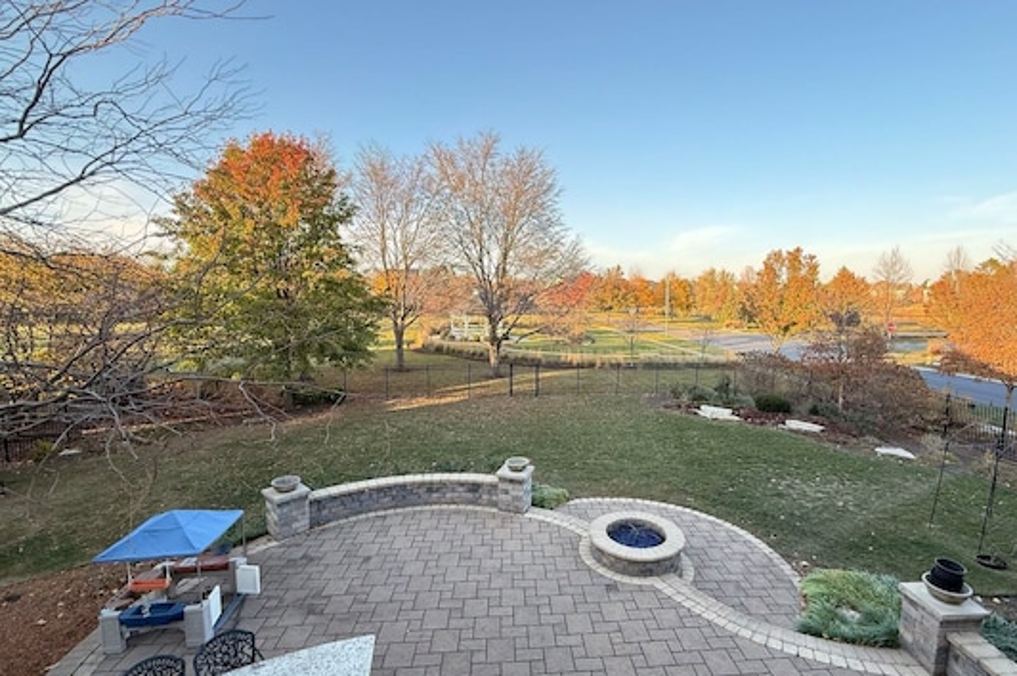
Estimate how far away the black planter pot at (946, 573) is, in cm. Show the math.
Edge pixels: (926, 576), (965, 575)
Actual size ≈ 31.2 cm
Size in the image = √((965 − 926)² + (576 − 575)²) = 39 px
Focal length ≈ 520 px
Distance = focal length × actual size / size in the image = 520 × 31.2 / 39 = 416.0 cm
